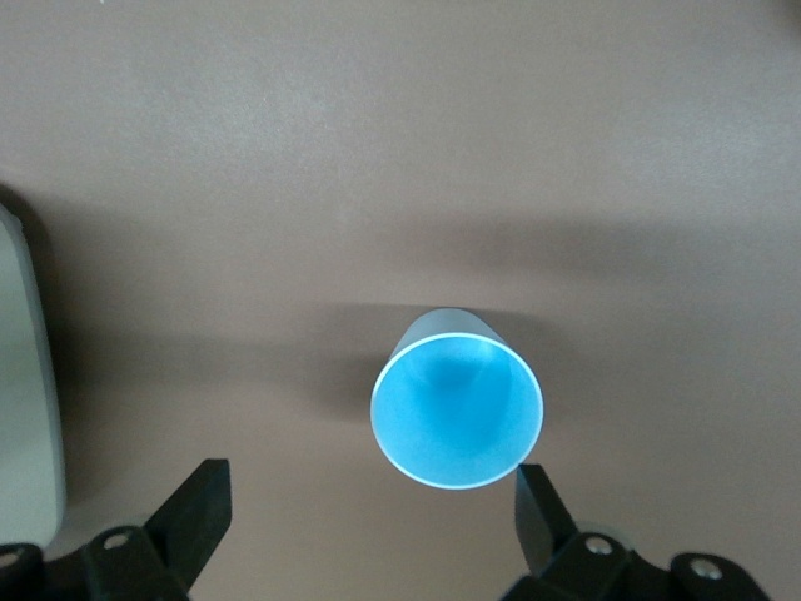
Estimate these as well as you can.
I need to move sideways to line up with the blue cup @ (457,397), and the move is 0.04 m to the right.
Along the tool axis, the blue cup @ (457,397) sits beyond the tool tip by 0.13 m.
